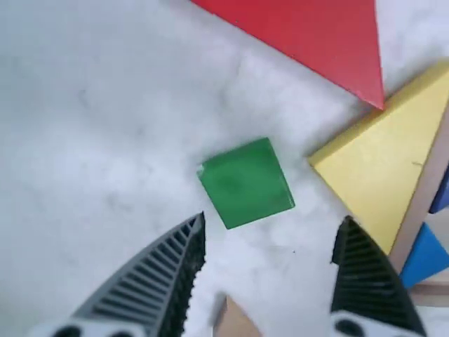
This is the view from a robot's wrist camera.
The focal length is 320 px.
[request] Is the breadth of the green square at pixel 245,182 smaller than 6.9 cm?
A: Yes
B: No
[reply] A: Yes
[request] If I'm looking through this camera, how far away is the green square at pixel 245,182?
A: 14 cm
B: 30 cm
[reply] A: 14 cm
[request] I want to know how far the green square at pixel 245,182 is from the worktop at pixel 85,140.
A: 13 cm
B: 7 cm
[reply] B: 7 cm
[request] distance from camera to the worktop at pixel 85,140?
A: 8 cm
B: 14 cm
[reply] B: 14 cm
